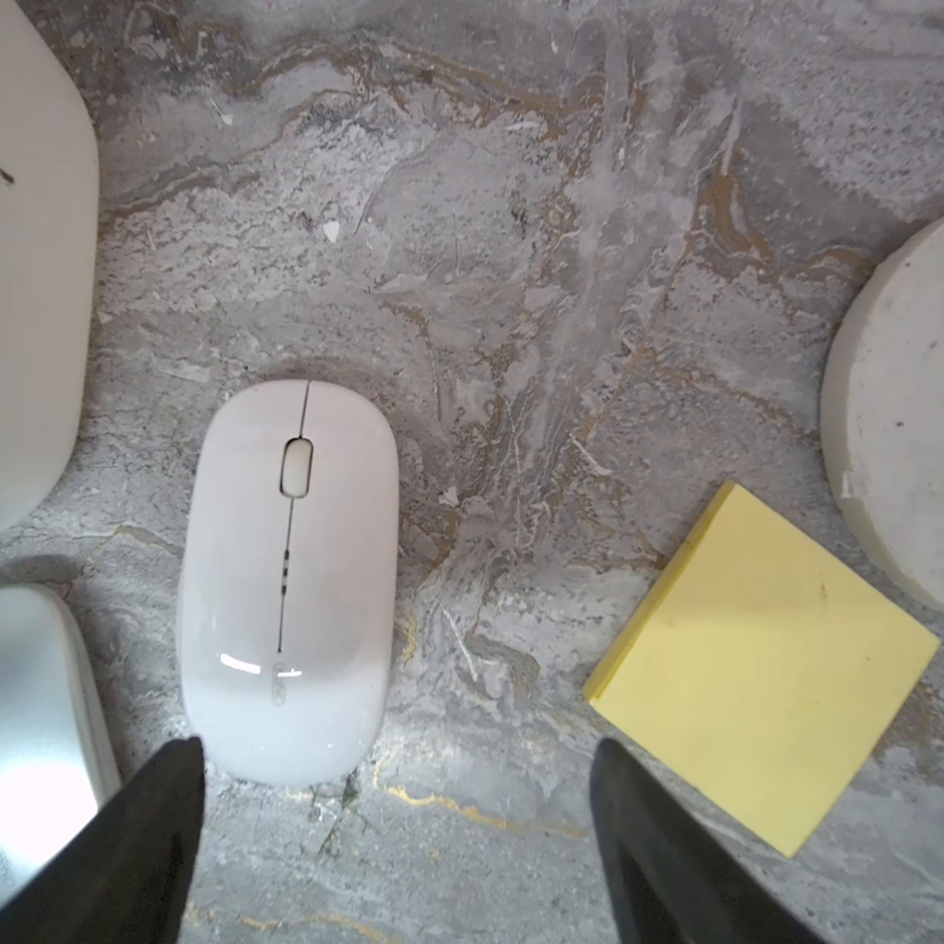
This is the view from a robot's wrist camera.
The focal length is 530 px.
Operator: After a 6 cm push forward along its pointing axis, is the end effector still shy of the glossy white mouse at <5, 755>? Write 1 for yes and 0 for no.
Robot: 0
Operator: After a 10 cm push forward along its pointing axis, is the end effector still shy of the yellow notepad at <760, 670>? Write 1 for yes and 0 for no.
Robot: 0
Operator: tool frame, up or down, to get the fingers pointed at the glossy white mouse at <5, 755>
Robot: Down
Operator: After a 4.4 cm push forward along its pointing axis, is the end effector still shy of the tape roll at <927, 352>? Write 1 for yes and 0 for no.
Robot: 1
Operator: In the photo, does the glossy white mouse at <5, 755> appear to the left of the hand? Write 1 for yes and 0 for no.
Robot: 1
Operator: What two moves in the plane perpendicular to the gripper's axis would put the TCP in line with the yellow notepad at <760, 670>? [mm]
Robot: Right: 108 mm, down: 34 mm
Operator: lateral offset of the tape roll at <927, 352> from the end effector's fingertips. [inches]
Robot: Right: 6.1 in
